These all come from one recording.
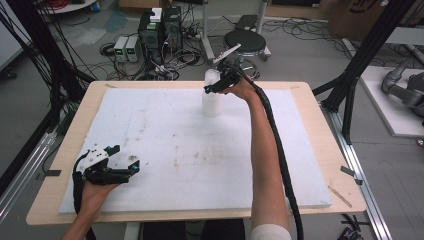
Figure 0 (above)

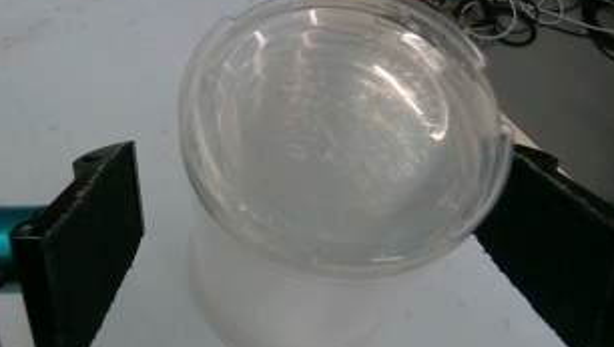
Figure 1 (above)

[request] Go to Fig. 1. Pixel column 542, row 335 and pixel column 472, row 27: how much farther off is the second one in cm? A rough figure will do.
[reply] 99
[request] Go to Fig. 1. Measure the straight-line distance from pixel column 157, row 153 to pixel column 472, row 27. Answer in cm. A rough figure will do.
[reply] 119
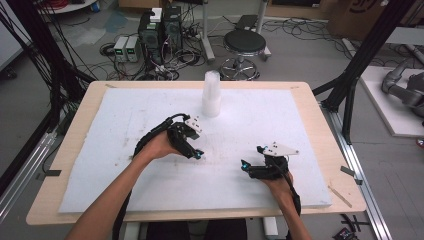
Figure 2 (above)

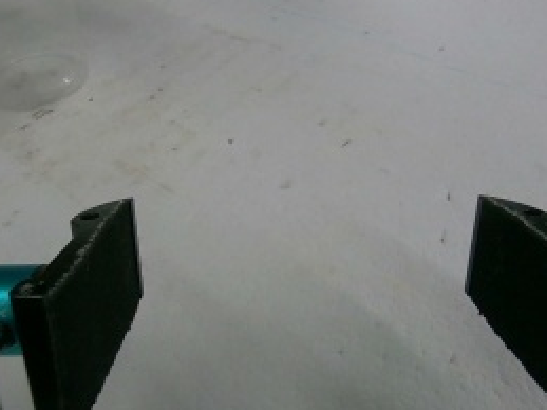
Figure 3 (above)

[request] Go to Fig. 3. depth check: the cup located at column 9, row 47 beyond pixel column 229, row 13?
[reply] Nope.
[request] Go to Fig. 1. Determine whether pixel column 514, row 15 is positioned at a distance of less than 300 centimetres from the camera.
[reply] Yep.
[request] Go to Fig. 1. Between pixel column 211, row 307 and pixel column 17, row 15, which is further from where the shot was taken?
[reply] pixel column 17, row 15
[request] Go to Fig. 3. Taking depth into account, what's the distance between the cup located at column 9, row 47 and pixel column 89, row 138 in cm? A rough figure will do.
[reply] 5
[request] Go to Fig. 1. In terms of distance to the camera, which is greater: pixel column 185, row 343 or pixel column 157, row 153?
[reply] pixel column 157, row 153
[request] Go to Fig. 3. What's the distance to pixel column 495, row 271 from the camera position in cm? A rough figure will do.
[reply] 9
